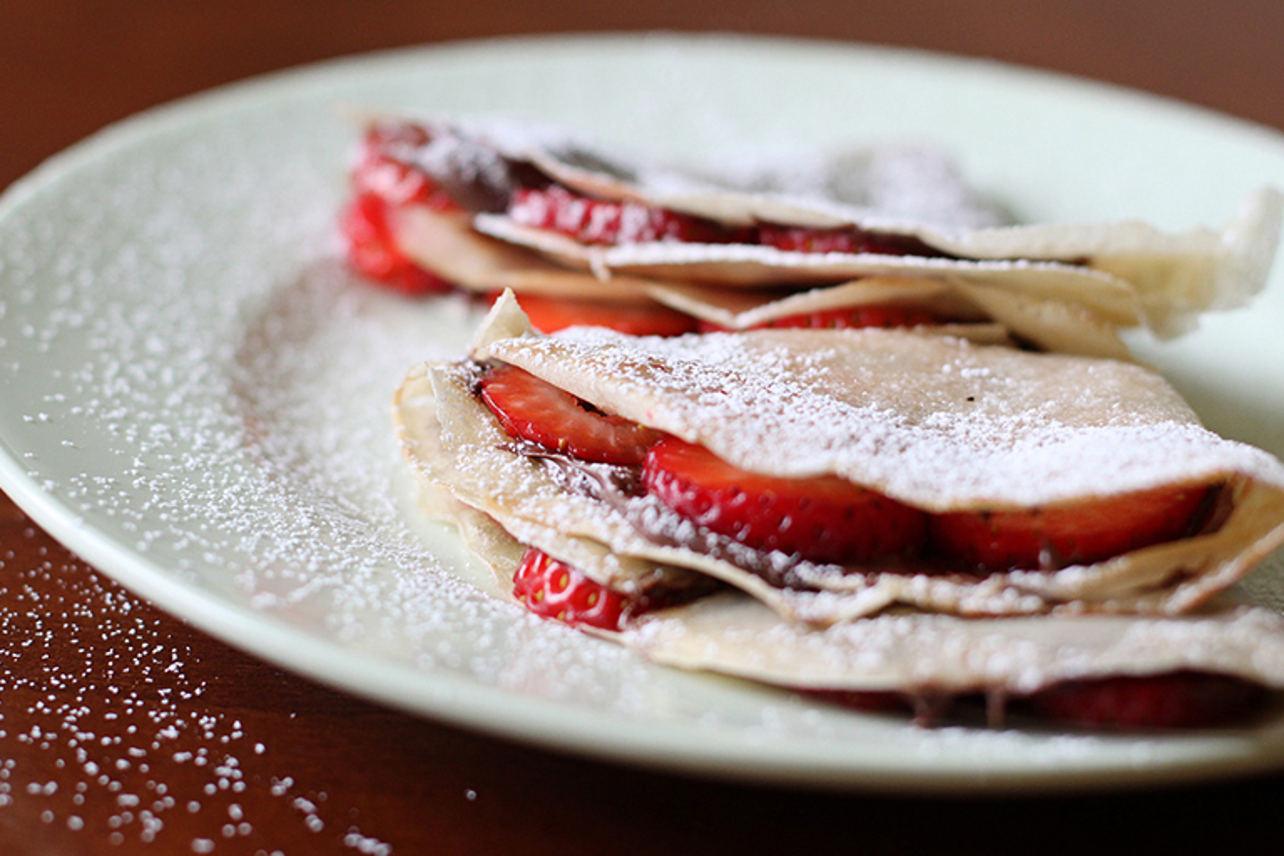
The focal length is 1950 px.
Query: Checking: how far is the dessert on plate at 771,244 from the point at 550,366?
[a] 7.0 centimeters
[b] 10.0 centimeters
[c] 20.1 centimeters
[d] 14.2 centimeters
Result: a
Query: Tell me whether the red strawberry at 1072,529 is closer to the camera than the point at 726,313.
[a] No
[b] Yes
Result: b
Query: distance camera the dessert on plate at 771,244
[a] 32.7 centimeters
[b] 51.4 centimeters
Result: a
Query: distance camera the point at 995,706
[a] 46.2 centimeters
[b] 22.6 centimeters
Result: b
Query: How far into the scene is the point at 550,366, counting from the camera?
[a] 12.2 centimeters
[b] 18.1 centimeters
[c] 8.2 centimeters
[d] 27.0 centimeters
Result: d
